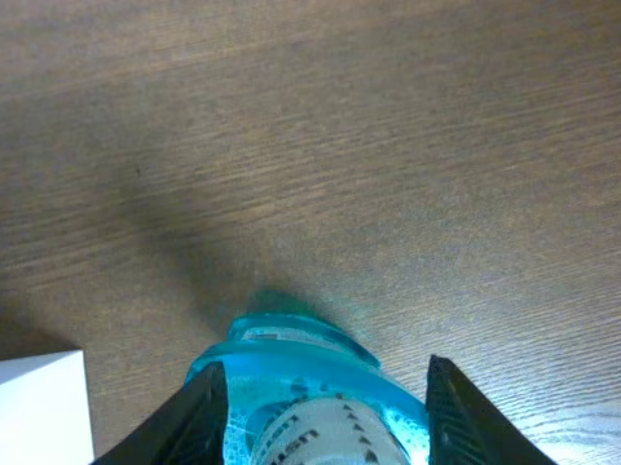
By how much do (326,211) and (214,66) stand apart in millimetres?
109

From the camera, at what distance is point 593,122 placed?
25.9 centimetres

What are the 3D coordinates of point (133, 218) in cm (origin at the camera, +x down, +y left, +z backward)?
(-0.8, 10.0, -23.6)

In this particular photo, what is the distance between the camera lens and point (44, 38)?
0.243 meters

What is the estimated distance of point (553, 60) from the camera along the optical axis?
262 millimetres

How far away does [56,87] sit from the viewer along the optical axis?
0.241m

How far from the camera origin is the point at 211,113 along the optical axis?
0.804ft

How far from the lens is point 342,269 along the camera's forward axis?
0.791 ft

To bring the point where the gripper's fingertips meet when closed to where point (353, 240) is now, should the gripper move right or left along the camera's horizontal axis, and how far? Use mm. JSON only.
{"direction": "right", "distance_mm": 25}

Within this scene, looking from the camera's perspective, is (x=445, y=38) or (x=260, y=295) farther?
(x=445, y=38)

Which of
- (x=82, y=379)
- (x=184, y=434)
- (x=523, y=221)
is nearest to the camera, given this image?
(x=184, y=434)

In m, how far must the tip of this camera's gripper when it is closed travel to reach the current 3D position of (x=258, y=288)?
0.145

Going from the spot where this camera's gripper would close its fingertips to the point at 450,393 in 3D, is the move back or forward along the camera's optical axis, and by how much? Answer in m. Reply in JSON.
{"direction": "back", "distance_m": 0.019}

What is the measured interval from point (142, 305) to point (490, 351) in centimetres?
20.0

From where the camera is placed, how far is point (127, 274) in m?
0.233

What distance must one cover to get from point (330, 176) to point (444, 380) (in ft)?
0.579

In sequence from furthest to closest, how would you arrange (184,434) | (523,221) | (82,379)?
(523,221), (82,379), (184,434)

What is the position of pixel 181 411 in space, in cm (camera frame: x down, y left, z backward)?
(3.0, 2.2, -7.0)

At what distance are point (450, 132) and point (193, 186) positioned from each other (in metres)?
0.156

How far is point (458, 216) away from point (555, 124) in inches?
3.41

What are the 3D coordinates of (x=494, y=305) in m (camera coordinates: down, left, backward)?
(0.043, -0.108, -0.245)

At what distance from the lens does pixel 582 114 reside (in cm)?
25.9

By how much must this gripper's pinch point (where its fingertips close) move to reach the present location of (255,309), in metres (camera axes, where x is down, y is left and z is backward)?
(0.009, 0.031, -0.141)

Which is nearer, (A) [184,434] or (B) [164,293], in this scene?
(A) [184,434]

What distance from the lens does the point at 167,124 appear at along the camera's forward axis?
0.796 ft

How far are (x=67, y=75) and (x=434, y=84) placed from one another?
8.53 inches
